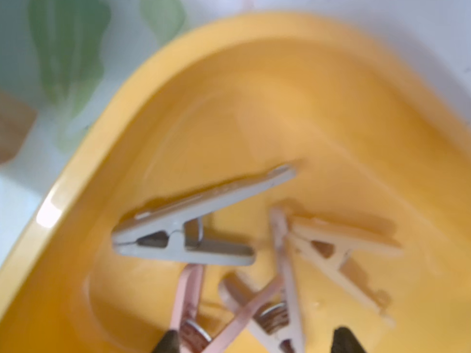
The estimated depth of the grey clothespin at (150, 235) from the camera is 13.2 centimetres.
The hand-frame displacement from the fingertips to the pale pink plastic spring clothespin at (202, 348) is 2.5 centimetres to the left, 4.6 centimetres down and 3.0 centimetres forward.
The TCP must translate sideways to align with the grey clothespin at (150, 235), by 4.4 centimetres to the left.
